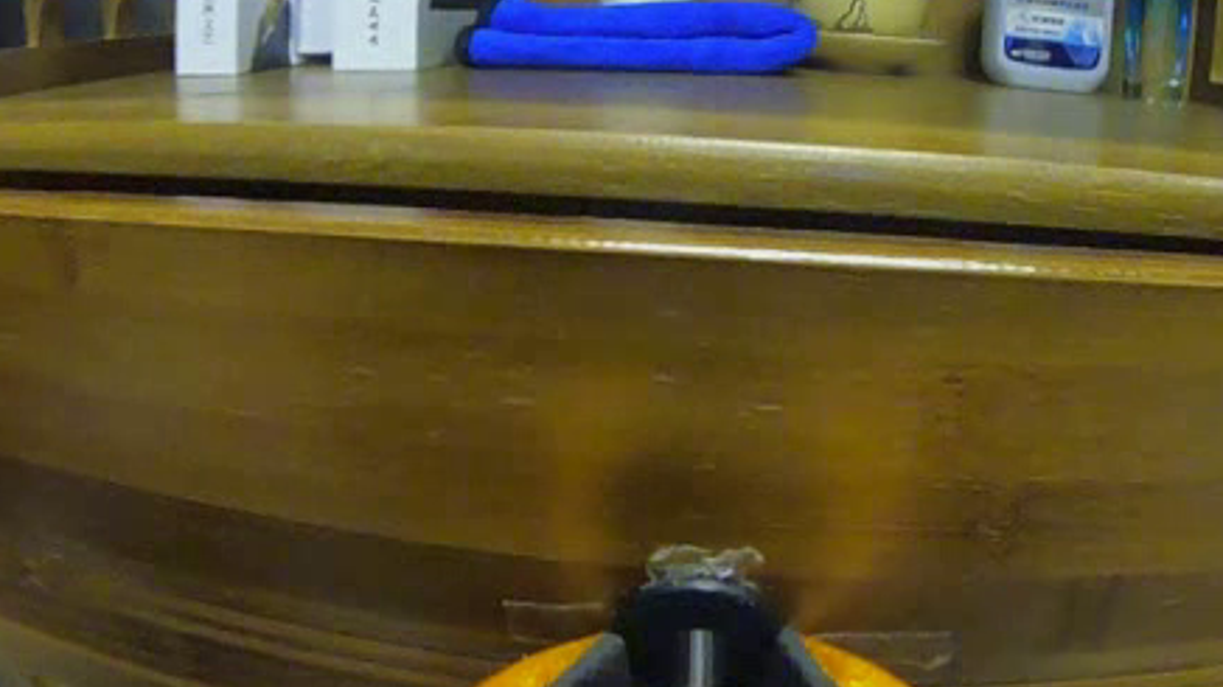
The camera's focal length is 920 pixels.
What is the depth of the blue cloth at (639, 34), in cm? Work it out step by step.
True size ≈ 13.5 cm
Endpoints: (475, 30), (815, 40)
Apparent size = √((815 - 475)² + (40 - 30)²) = 340 px
Distance = focal length × true size / apparent size = 920 × 13.5 / 340 = 36.5 cm
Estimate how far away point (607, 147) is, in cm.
17.0
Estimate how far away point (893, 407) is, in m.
0.165
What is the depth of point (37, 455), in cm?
17.9
